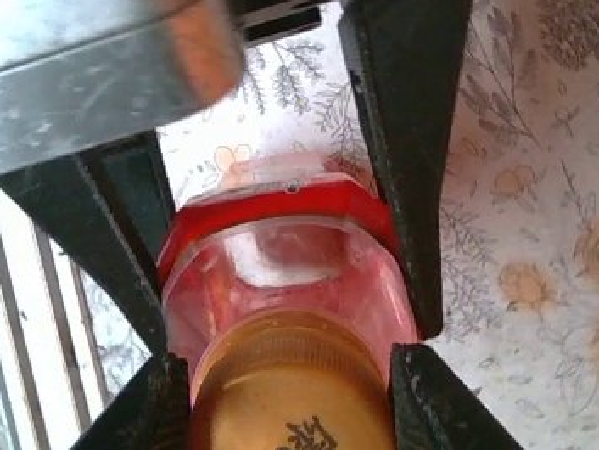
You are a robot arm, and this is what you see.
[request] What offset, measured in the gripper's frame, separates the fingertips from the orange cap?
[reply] 0.1cm right / 0.1cm down / 1.0cm back
